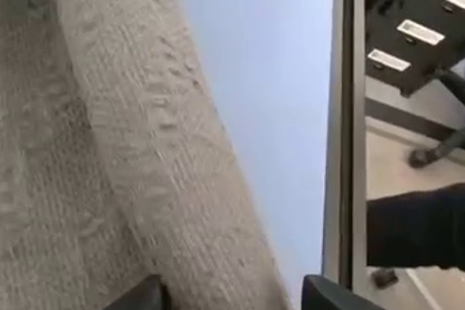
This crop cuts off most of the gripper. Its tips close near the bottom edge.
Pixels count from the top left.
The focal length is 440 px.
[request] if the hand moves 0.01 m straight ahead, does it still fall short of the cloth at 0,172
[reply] Yes.
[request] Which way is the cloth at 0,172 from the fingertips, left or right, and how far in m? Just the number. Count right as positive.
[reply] -0.066
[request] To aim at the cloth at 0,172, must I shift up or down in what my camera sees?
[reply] up
